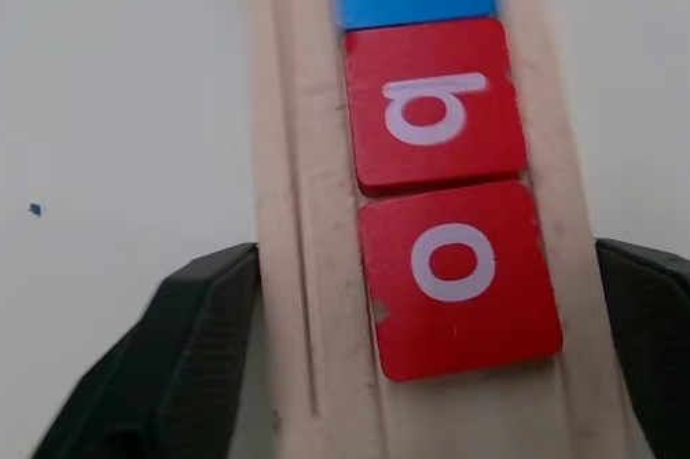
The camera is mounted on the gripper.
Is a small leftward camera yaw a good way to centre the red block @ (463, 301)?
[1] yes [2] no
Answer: [2]
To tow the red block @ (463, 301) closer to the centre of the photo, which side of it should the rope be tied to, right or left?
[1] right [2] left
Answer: [2]
